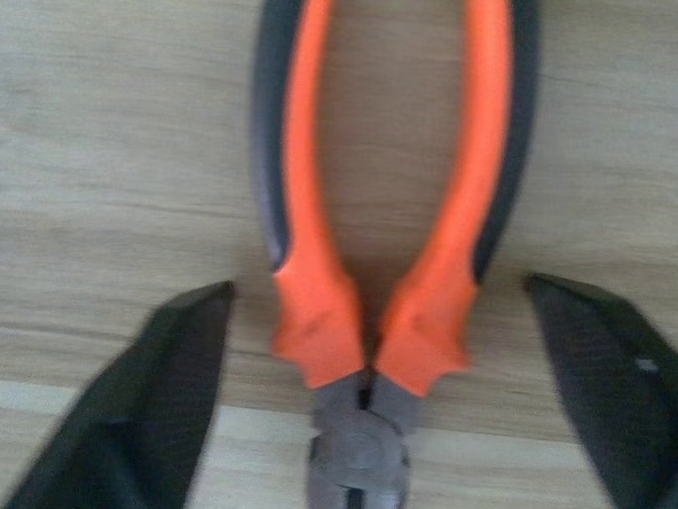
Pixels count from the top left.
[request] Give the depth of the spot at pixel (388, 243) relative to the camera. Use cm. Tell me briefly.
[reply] The range from the camera to the spot at pixel (388, 243) is 9.9 cm.
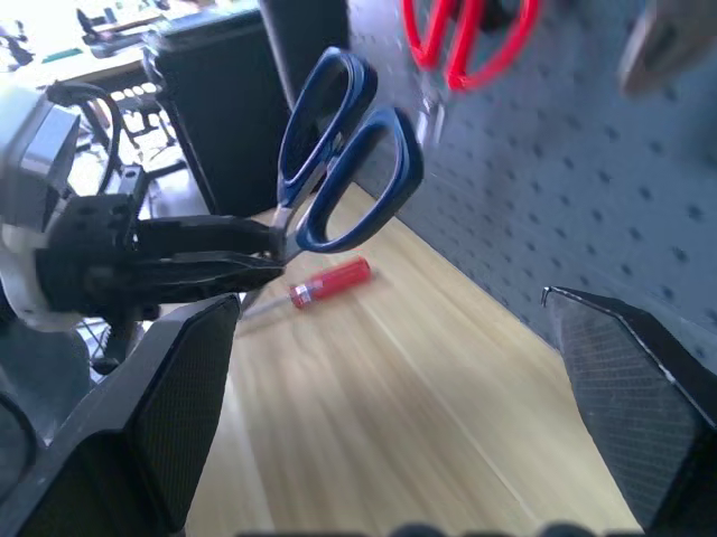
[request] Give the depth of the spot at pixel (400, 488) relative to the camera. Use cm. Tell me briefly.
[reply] The range from the camera to the spot at pixel (400, 488) is 27.1 cm.
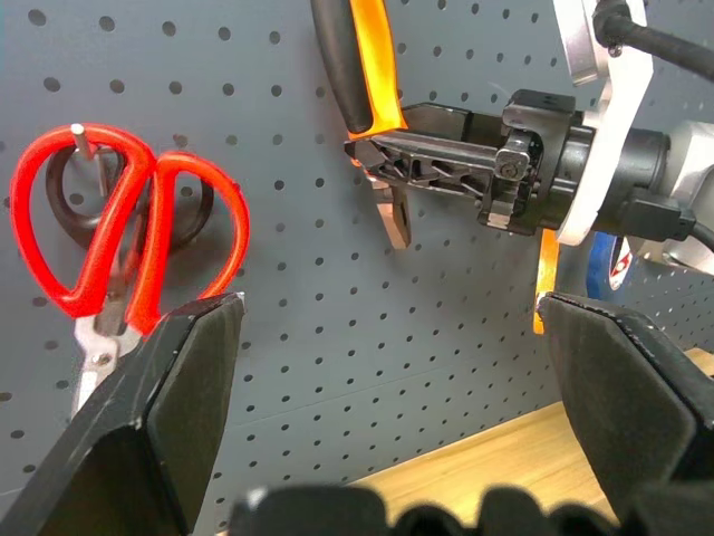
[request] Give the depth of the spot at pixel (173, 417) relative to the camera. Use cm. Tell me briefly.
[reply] The range from the camera to the spot at pixel (173, 417) is 6.7 cm.
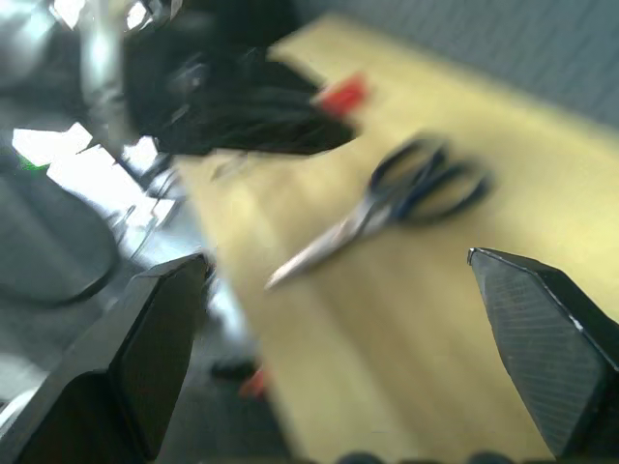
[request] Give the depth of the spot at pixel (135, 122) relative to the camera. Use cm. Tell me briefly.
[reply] The range from the camera to the spot at pixel (135, 122) is 17.3 cm.
